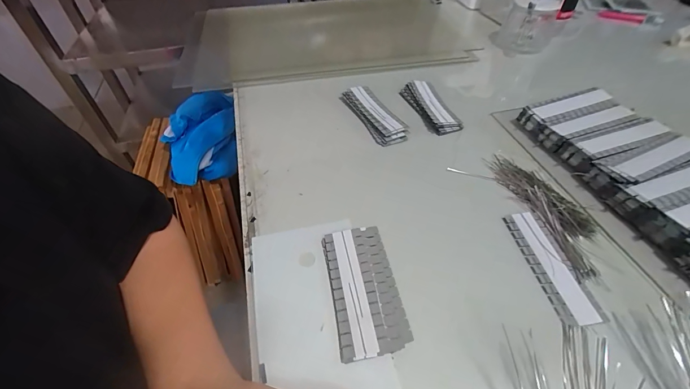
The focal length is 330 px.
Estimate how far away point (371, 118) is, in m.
0.494
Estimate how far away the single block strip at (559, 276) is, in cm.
33.2
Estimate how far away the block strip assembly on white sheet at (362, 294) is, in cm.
31.7
